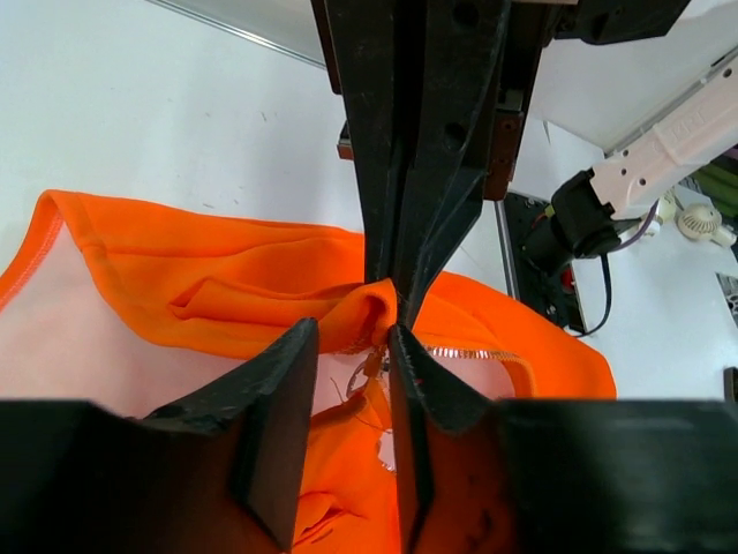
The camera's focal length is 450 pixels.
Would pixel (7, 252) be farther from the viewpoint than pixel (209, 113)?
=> Nope
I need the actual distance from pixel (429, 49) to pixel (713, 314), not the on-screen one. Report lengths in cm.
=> 86.7
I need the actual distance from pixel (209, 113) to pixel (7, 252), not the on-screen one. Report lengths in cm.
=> 24.5
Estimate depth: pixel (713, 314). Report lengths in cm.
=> 76.7
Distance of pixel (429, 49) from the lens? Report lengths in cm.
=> 12.7
